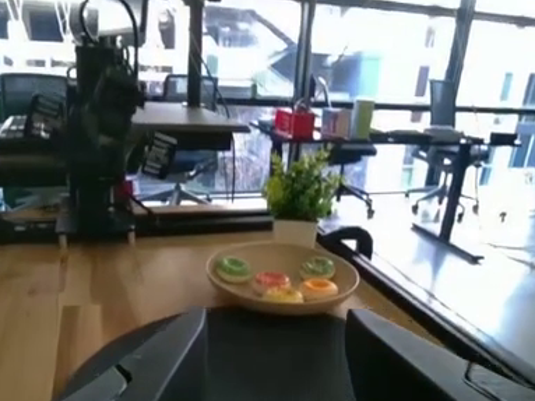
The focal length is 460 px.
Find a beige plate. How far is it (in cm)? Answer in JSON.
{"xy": [271, 256], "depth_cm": 65.6}
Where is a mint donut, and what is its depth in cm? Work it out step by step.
Position in the image: (231, 267)
Edge pixels: (215, 269), (250, 269)
Size in the image = 250 − 215 = 35 px
Actual size ≈ 4.7 cm
Depth = focal length × actual size ÷ size in the image = 460 × 4.7 ÷ 35 = 61.8 cm
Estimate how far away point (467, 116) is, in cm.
402.9
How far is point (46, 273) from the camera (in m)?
0.619
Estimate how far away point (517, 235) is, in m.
3.421
